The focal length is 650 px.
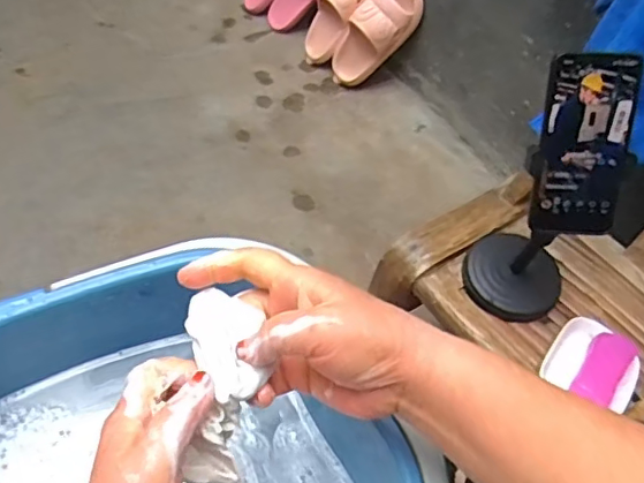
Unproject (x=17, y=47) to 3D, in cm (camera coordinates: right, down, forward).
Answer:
(-65.8, -41.9, 135.3)

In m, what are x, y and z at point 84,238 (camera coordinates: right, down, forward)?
(-0.400, -0.006, 1.060)

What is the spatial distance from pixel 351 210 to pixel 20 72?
2.503ft

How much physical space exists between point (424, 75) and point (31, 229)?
809 millimetres

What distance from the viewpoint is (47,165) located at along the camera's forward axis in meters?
1.17

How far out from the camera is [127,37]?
4.600 ft

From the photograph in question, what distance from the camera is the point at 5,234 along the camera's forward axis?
42.07 inches

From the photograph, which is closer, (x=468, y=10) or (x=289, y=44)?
(x=468, y=10)

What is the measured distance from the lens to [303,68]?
1.41 metres

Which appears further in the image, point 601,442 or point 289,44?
point 289,44

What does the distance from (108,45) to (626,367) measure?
3.856 feet

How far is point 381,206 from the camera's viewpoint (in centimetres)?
118.4

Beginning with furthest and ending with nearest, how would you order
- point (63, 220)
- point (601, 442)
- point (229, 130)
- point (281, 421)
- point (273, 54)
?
point (273, 54) → point (229, 130) → point (63, 220) → point (281, 421) → point (601, 442)

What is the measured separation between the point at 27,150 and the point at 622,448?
1.15 metres

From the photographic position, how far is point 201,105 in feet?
4.26

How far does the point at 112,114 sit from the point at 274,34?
17.11 inches

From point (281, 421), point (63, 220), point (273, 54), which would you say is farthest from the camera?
point (273, 54)

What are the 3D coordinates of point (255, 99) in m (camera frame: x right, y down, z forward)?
(-0.138, -0.290, 1.321)

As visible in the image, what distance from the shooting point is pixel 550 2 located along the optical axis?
1.00m

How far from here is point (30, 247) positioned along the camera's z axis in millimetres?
1054

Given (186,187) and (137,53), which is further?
(137,53)

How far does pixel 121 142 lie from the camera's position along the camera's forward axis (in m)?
1.20

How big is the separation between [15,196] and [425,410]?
0.99 meters
